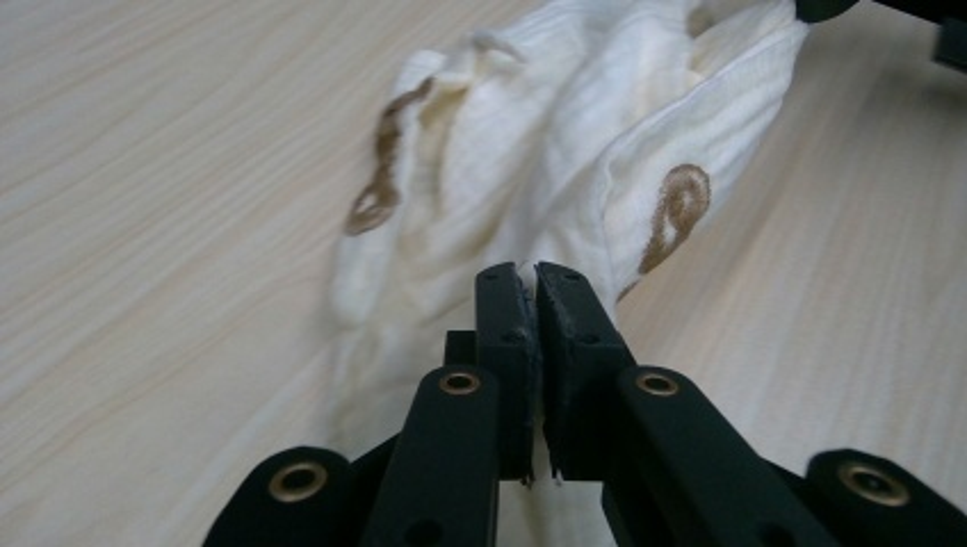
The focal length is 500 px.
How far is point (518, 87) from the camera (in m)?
0.187
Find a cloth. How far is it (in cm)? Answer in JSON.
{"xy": [569, 133], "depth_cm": 14.6}
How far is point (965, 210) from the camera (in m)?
0.206
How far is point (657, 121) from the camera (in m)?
0.129
